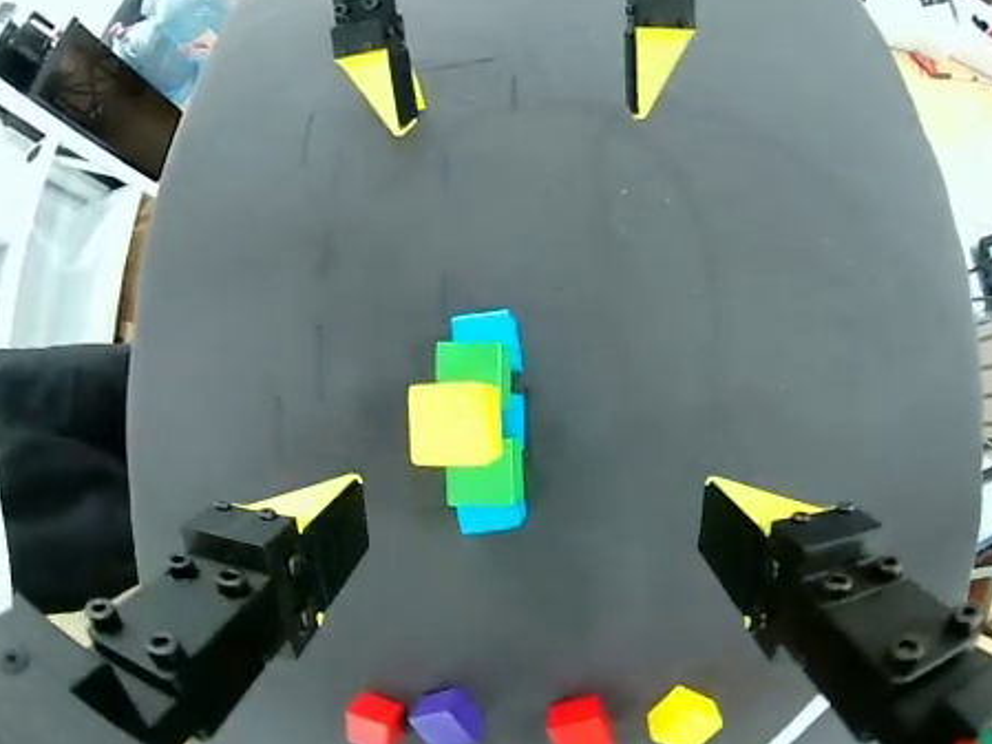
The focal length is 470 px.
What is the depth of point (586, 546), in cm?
23.3
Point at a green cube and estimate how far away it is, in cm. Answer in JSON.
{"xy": [473, 486], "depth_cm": 19.0}
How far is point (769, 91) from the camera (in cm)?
28.1
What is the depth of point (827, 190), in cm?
26.0
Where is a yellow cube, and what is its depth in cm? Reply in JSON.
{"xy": [454, 416], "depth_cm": 16.9}
